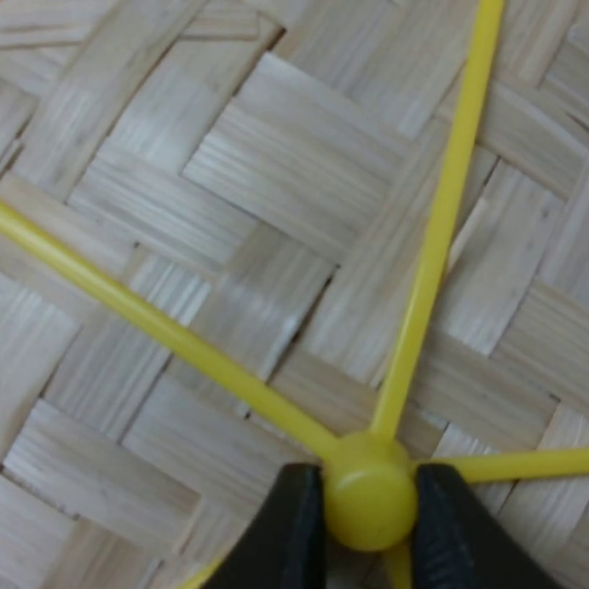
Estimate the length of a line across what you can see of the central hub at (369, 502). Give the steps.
Physical size ≈ 1.7 cm
Edges: (368, 433), (371, 551)
Size in the image = √((371 - 368)² + (551 - 433)²) = 118 px
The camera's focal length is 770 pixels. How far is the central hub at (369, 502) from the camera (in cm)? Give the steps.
Distance = focal length × physical size / size in the image = 770 × 1.7 / 118 = 11.1 cm
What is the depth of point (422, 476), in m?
0.110
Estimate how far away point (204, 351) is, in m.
0.120
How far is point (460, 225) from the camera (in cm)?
12.7
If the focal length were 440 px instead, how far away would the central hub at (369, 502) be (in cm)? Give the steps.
Distance = focal length × physical size / size in the image = 440 × 1.7 / 118 = 6.3 cm
